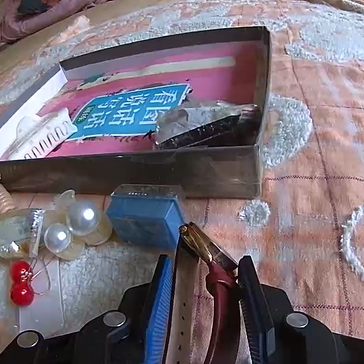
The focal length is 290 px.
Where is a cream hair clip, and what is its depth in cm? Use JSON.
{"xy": [42, 140], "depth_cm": 23.7}
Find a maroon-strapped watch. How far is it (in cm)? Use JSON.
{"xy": [226, 338], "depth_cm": 9.9}
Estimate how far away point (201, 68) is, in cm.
31.0
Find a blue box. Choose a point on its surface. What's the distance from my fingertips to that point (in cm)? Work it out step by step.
Where the fingertips would meet: pixel (207, 272), depth ≈ 12.9 cm
Blue box: pixel (143, 221), depth ≈ 15.4 cm
Ahead = object depth - fingertip depth = 15.4 - 12.9 = 2.5 cm
Right of the fingertips ≈ -3.4 cm
Down from the fingertips ≈ -2.1 cm
Straight-line distance = √(ahead² + right² + down²) = √(2.5² + (-3.4)² + (-2.1)²) = 4.7 cm
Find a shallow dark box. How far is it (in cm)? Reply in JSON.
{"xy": [112, 171], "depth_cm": 17.7}
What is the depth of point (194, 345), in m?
0.125
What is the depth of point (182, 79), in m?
0.296
